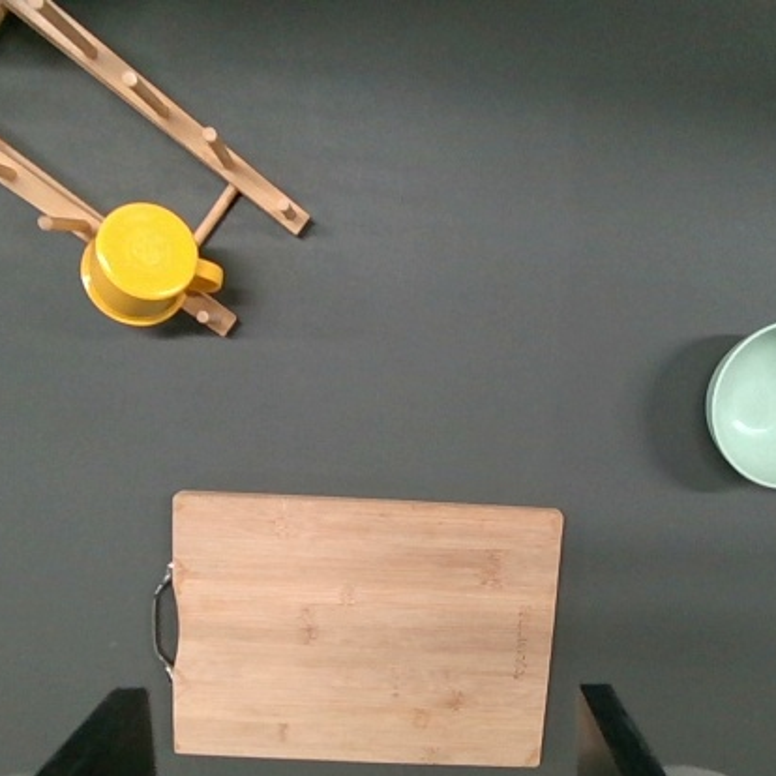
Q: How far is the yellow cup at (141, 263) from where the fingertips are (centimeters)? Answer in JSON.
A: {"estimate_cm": 41.4}
